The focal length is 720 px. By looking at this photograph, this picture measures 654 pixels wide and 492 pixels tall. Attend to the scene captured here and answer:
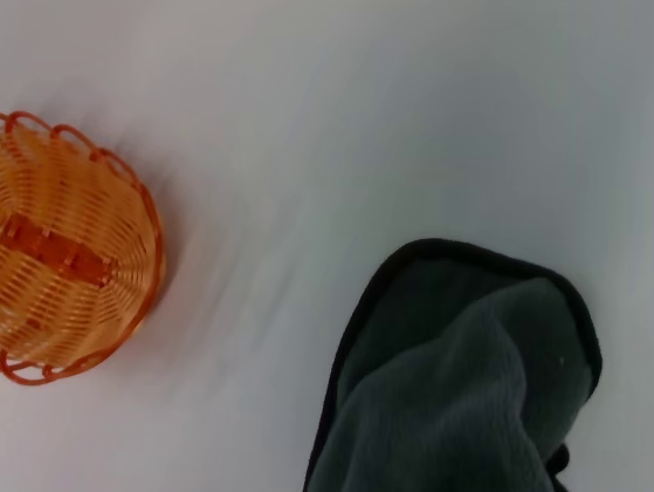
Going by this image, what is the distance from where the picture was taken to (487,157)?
0.351m

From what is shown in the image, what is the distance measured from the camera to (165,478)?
367 millimetres

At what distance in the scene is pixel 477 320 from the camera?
294 millimetres

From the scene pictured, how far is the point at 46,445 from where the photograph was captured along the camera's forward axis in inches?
14.73

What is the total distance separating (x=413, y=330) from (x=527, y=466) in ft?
0.372

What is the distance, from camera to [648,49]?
0.344m

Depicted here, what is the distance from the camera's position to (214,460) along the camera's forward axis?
1.194 ft

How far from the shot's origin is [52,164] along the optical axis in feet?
1.221

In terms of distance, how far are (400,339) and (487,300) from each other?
0.052m

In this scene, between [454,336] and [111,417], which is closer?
[454,336]

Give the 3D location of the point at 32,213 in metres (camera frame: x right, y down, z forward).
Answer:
(-0.151, -0.017, 0.371)

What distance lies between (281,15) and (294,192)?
0.090 meters

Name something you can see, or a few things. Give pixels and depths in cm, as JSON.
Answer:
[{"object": "towel", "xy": [458, 397], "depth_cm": 27.1}, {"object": "basket", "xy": [49, 247], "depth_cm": 36.7}]

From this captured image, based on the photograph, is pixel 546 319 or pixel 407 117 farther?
pixel 407 117

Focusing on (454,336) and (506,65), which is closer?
(454,336)

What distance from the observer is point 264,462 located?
0.361 m

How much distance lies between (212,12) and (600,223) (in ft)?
0.711

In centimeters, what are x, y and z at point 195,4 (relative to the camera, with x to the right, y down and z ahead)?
(-6.7, -12.4, 37.1)
